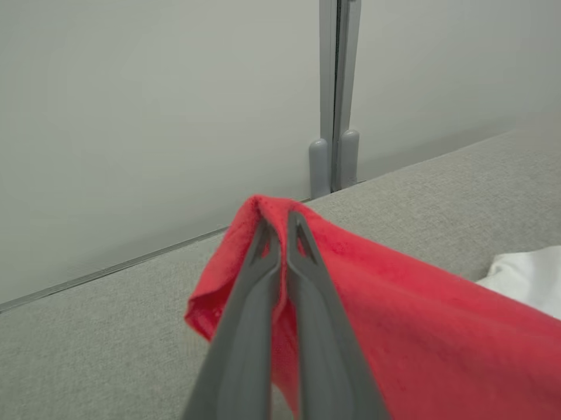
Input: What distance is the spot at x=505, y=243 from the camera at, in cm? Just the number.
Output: 22.6
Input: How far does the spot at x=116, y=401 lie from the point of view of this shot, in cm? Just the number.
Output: 19.9
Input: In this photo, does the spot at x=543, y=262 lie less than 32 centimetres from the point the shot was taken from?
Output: yes
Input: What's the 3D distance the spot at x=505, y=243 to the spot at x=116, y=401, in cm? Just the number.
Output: 31.9
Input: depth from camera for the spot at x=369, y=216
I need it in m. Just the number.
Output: 0.278
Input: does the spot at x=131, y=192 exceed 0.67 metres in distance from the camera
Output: no
